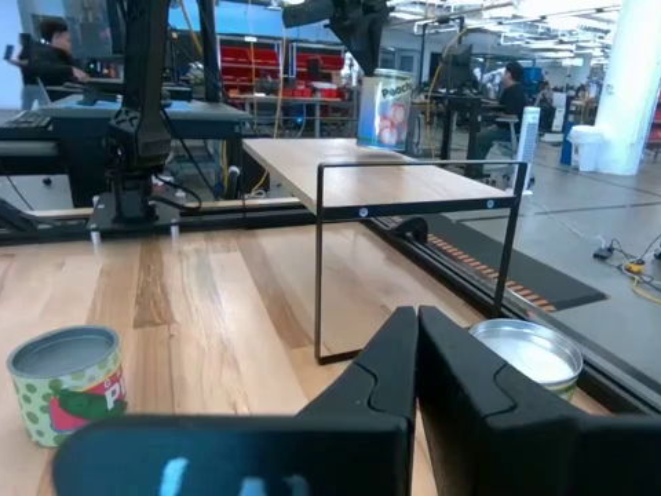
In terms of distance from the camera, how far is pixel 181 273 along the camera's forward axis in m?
0.580

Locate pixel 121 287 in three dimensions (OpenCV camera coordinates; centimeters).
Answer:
(-23.9, 4.6, 54.0)

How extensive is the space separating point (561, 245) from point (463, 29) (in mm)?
2213

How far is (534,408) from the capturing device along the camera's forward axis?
0.057 m

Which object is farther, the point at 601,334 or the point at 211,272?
the point at 601,334

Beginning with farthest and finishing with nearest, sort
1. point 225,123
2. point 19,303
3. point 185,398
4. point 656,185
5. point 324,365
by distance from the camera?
point 656,185 → point 225,123 → point 19,303 → point 324,365 → point 185,398

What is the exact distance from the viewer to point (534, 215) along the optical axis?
12.185 feet

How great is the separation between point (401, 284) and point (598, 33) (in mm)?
4837

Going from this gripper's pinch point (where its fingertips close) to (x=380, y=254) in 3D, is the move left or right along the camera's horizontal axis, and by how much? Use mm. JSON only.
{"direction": "right", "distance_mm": 54}

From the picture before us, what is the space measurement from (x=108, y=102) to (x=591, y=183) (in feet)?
13.994

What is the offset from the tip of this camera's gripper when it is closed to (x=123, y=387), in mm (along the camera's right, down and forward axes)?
(-169, 81, 228)

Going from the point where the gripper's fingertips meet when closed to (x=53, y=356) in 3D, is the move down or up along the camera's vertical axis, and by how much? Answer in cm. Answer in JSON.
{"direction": "down", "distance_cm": 5.1}

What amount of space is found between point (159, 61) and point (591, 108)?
467.8 centimetres

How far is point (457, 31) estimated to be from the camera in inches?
160.24

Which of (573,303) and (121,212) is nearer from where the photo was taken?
(121,212)

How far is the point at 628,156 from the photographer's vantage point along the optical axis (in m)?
3.810

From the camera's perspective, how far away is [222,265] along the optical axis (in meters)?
0.605

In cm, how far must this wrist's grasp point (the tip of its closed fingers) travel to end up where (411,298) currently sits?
42.6

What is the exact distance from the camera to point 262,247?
0.668m

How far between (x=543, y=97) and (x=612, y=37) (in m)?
0.816

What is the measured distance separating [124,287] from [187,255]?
109 millimetres

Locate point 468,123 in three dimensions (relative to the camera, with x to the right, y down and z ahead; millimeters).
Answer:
(1192, -1068, 3757)

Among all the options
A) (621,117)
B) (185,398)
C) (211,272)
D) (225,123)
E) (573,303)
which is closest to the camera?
(185,398)

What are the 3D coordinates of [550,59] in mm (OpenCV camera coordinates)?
(2186, -1871, 4266)

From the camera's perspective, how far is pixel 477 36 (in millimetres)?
4154

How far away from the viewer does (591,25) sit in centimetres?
405.0

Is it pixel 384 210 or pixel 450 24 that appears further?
pixel 450 24
